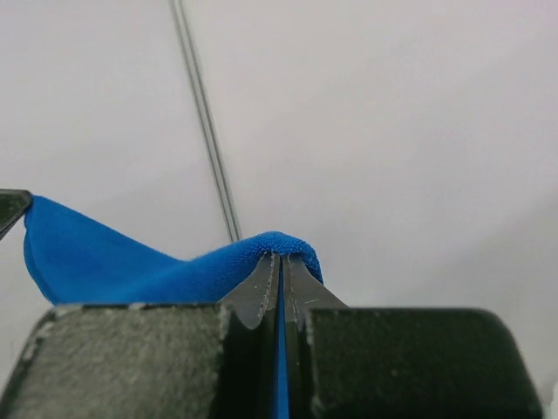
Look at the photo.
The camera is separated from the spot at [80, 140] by 72.9 cm.
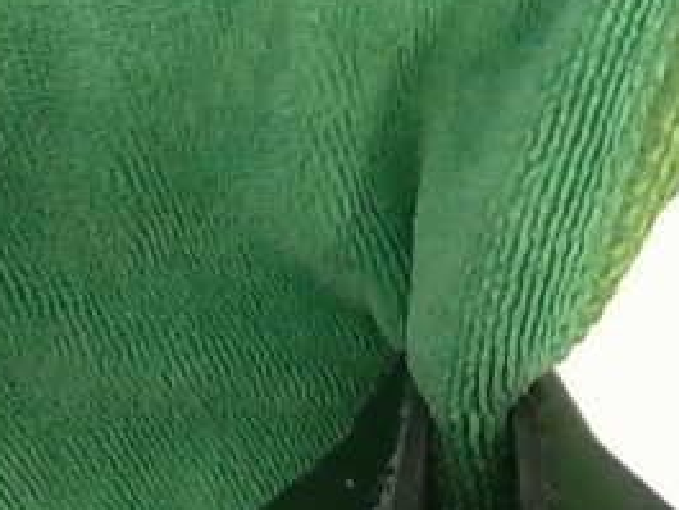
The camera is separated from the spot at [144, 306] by 18.0 cm.
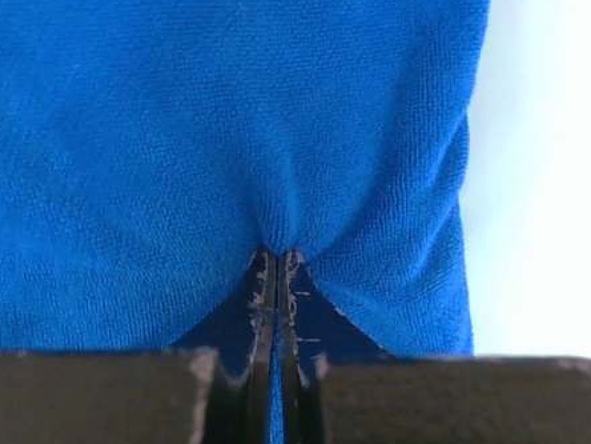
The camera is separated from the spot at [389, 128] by 14.4 cm.
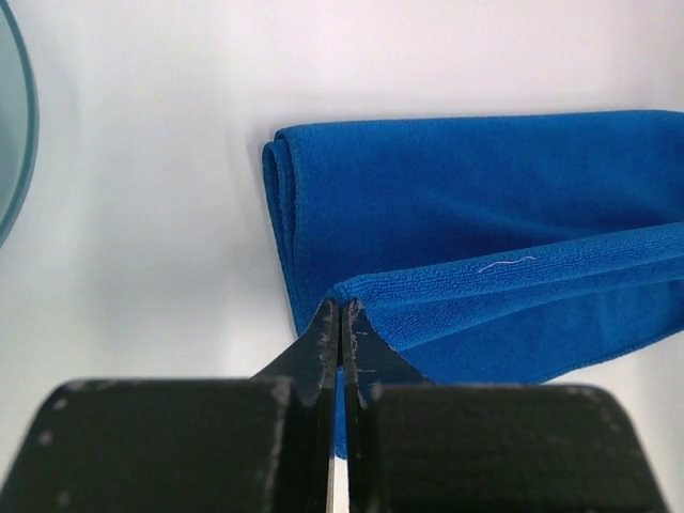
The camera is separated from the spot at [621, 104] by 30.3 cm.
